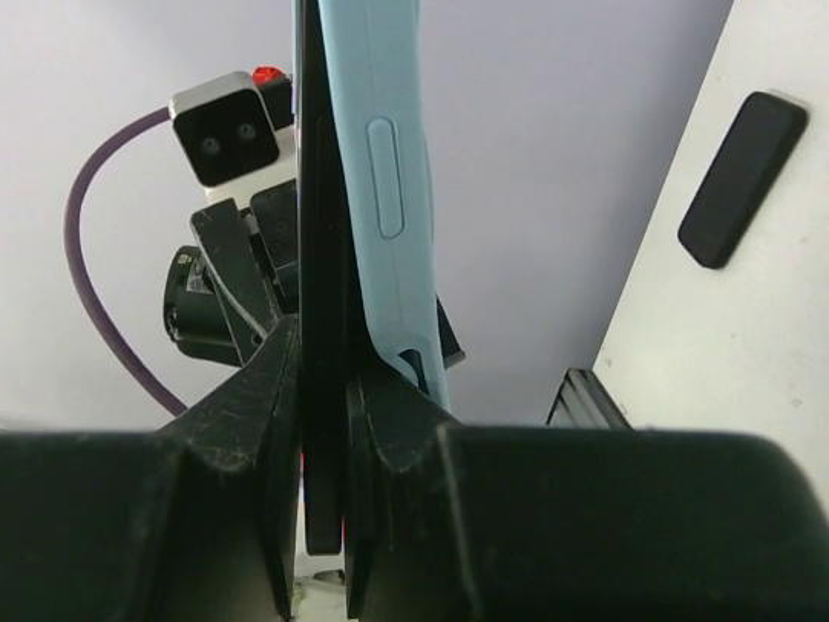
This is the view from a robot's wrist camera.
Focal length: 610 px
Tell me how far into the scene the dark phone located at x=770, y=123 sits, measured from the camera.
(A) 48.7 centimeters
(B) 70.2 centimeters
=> A
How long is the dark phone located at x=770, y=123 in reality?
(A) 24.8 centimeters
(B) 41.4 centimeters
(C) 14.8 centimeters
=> C
